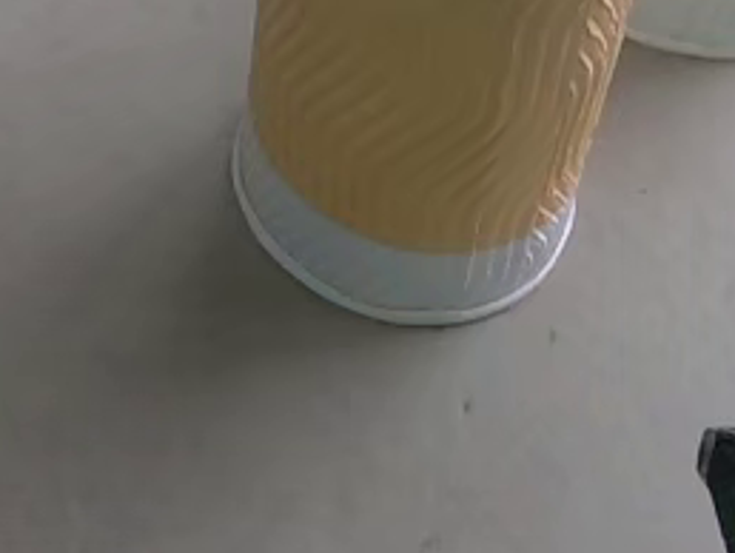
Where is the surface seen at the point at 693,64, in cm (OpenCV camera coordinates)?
(6.8, -4.4, 25.2)

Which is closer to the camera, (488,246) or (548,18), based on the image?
(548,18)

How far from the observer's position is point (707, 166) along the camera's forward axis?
9.28 inches

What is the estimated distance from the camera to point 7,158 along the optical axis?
22.3 cm

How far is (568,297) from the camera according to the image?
21.4 cm

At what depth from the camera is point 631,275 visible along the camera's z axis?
0.716ft

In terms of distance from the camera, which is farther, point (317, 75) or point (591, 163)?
point (591, 163)

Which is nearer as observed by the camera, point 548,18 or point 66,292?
point 548,18

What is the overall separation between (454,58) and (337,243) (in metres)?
0.04

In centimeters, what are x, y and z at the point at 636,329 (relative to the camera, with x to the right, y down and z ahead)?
(4.8, 1.0, 21.1)

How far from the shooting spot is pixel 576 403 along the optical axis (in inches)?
7.93

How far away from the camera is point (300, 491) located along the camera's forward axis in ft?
0.61

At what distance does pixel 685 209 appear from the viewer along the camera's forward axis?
22.9 cm

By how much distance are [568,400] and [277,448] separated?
0.05 meters

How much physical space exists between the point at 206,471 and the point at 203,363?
0.070 ft

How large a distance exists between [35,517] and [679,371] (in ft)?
0.38

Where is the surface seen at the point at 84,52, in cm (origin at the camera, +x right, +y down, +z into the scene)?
(-6.2, -4.9, 24.2)

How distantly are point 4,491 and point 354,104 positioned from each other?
3.40 inches

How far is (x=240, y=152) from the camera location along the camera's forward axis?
8.69 inches

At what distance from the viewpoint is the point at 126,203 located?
0.22 metres

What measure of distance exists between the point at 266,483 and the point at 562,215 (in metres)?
0.07
